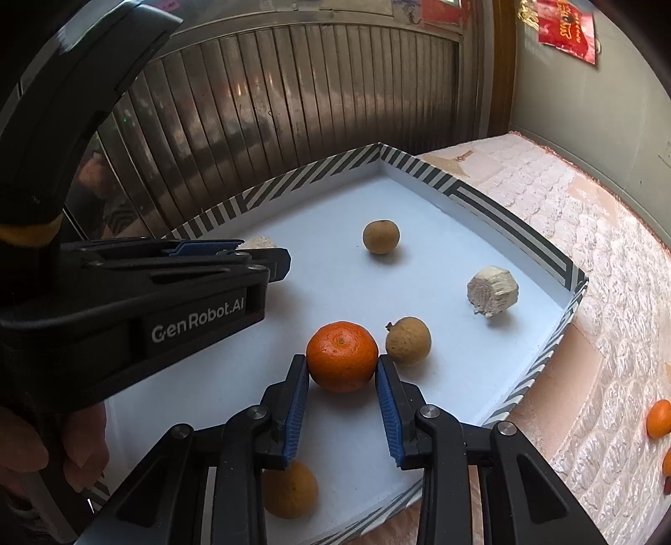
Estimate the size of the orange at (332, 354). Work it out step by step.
Physical span ≈ 3.2 cm
Edge pixels: (306, 348), (376, 365)
Apparent span = sqrt((376 - 306)^2 + (365 - 348)^2) = 72 px
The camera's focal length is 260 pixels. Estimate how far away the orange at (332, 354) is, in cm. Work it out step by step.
Distance = focal length * physical span / apparent span = 260 * 3.2 / 72 = 11.6 cm
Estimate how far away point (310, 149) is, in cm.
32.3
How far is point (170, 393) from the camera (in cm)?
13.1
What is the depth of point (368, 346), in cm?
11.2
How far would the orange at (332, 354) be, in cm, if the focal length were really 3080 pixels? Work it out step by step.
Distance = focal length * physical span / apparent span = 3080 * 3.2 / 72 = 136.9 cm
